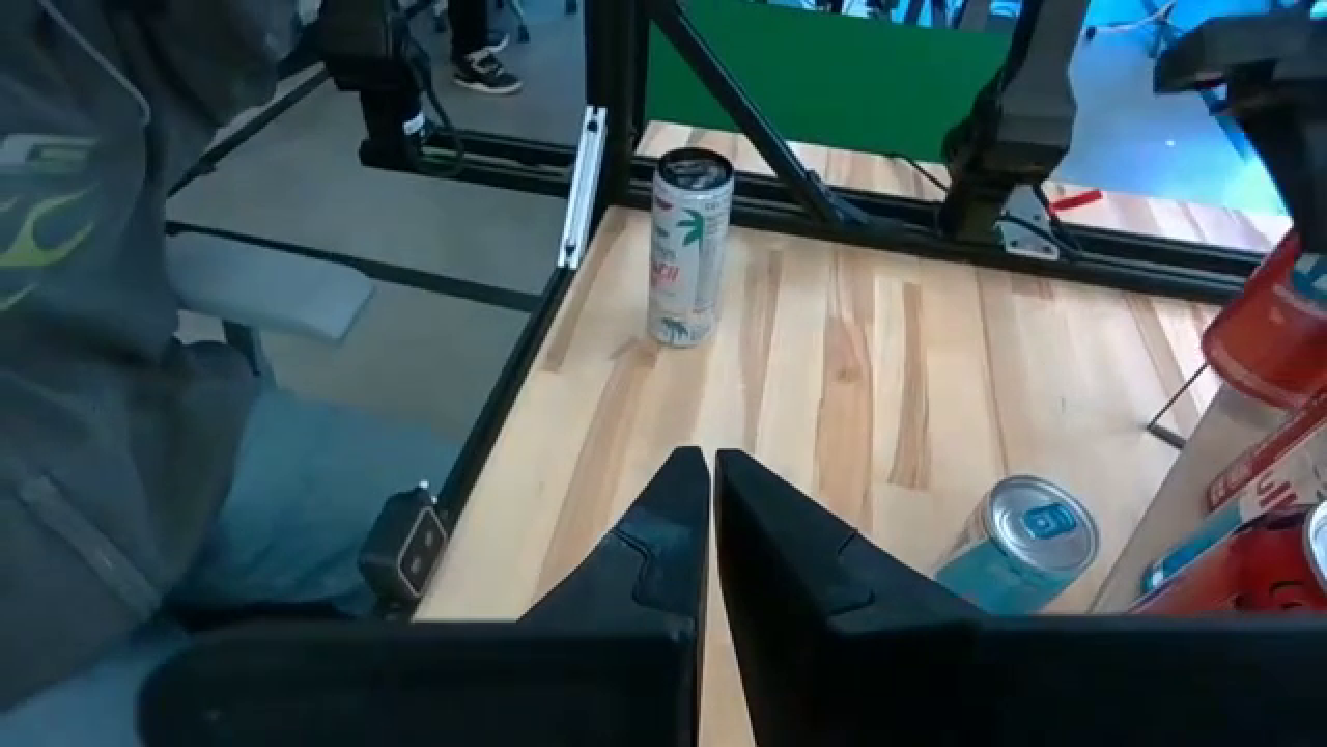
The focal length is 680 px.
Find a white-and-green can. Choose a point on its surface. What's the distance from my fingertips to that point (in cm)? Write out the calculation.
Where the fingertips would meet: at (726, 482), depth ≈ 10.9 cm
White-and-green can: at (693, 175), depth ≈ 46.9 cm
Forward = object depth − fingertip depth = 46.9 − 10.9 = 36.0 cm
Right of the fingertips ≈ 1.2 cm
Down from the fingertips ≈ -15.2 cm
Straight-line distance = √(forward² + right² + down²) = √(36.0² + 1.2² + (-15.2)²) = 39.1 cm
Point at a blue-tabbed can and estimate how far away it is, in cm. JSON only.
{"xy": [1025, 548], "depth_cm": 31.0}
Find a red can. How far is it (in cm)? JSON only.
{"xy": [1265, 339], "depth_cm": 30.7}
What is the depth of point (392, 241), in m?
2.031
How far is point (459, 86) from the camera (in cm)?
265.9
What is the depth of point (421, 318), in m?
1.809
